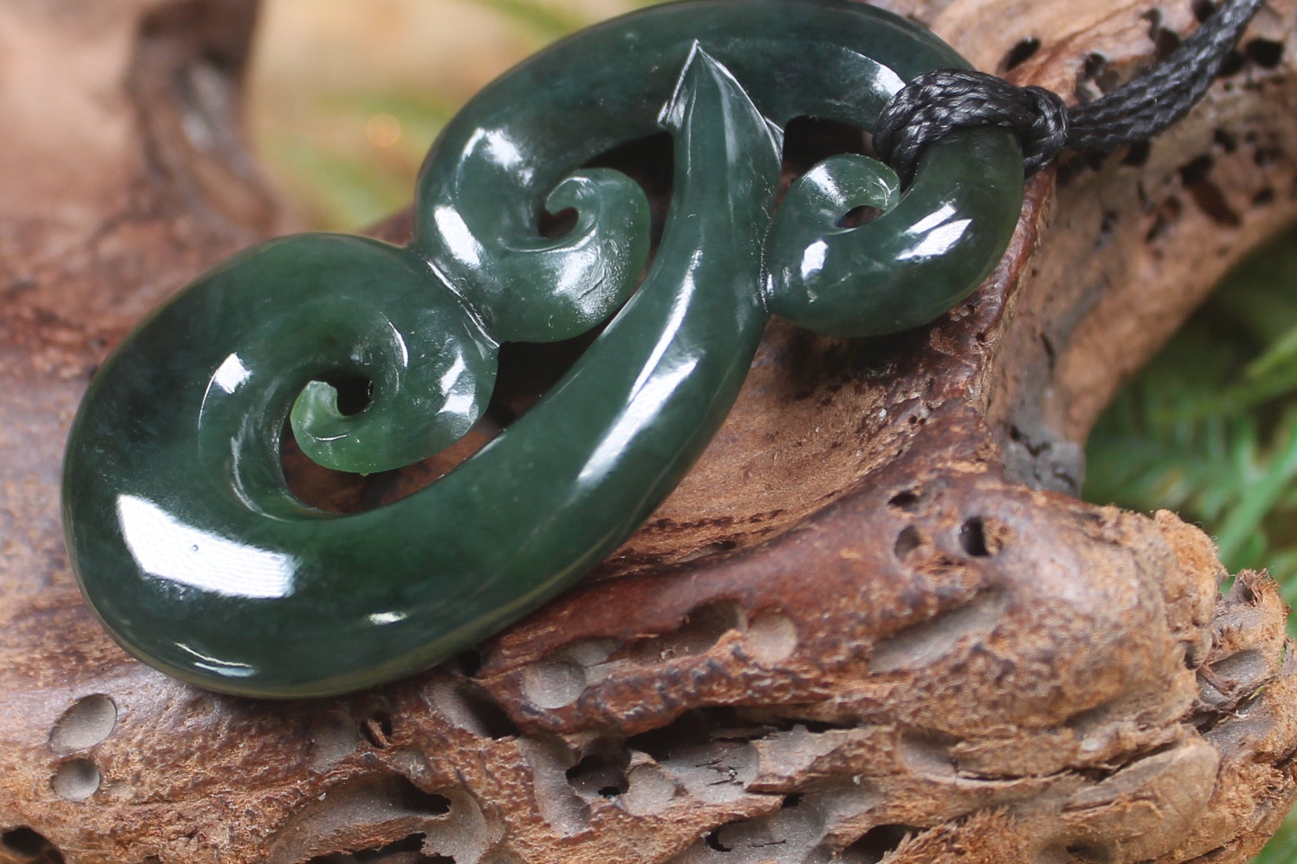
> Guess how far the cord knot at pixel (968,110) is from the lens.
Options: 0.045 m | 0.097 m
0.097 m
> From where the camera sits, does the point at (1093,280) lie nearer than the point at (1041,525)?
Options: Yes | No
No
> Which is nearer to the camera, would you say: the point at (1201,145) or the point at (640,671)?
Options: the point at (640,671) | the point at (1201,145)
the point at (640,671)
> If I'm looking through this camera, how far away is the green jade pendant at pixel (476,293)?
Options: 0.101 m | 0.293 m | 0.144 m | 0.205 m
0.101 m
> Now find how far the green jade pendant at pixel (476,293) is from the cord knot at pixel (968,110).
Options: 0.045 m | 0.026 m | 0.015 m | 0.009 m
0.026 m
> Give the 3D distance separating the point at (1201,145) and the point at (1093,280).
0.010 m
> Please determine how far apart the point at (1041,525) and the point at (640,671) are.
0.020 m
